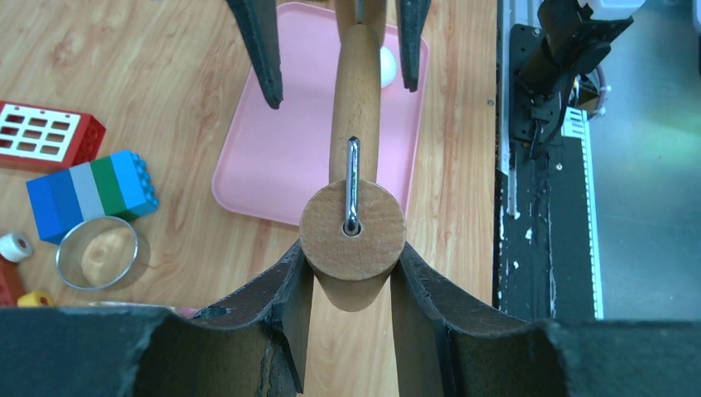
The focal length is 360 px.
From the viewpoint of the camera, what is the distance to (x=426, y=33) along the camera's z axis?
0.517 m

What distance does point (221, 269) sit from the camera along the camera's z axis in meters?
0.375

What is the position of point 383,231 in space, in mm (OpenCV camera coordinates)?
(8, 9, 103)

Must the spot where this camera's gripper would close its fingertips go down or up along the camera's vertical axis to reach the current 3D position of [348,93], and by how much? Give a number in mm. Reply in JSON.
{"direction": "up", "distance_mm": 66}

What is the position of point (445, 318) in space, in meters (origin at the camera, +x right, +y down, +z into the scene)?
(0.017, 0.023, 0.071)

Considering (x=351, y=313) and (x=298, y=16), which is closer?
(x=351, y=313)

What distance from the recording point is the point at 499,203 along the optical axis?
0.447 m

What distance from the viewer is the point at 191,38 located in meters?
0.460

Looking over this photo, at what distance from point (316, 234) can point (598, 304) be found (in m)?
0.445

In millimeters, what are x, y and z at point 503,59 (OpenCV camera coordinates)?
(213, -207, 519)

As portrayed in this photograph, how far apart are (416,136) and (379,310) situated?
0.217 meters

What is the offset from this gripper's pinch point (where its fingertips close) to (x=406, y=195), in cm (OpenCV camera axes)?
(6.0, -2.5, 27.4)

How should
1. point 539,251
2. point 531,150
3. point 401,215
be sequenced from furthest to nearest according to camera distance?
point 531,150, point 539,251, point 401,215

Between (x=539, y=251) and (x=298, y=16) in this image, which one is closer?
(x=539, y=251)

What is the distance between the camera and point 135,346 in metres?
0.032

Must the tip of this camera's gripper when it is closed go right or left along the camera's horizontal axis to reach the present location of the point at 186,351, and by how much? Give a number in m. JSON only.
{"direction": "left", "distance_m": 0.017}

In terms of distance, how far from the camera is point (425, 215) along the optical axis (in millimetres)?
426

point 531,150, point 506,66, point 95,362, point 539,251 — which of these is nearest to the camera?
point 95,362

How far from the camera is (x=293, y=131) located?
43.5 centimetres

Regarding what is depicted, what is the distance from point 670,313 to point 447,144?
1.097 feet

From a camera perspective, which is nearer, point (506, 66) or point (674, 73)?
point (506, 66)

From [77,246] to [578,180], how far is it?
58.5 cm

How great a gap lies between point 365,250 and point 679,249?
1.791ft

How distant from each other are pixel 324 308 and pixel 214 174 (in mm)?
191

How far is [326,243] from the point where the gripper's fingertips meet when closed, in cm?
4.9

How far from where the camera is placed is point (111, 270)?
36.0cm

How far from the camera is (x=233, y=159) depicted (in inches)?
16.32
